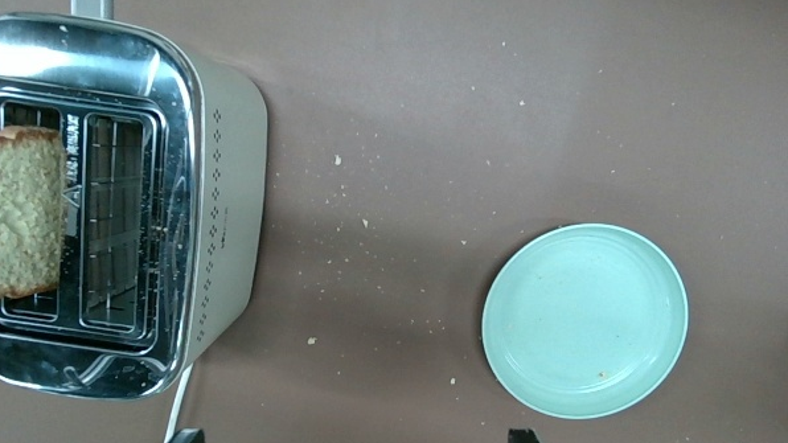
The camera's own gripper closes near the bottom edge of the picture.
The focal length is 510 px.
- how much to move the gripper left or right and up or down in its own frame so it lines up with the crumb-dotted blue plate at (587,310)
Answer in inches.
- Right: 8.2 inches and down: 1.3 inches.
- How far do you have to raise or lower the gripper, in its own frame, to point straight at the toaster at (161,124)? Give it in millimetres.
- Up: 123 millimetres.
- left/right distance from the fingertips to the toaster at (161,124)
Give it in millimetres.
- Left: 130 millimetres.
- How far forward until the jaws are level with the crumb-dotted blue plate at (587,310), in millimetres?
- 347 millimetres.
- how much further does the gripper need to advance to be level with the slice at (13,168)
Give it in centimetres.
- 14.8 centimetres.
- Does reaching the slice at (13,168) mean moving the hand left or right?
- Left.
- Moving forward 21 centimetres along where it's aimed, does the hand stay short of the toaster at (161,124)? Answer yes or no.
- No.
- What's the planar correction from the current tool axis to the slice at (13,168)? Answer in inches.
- Left: 8.5 inches and up: 3.8 inches.
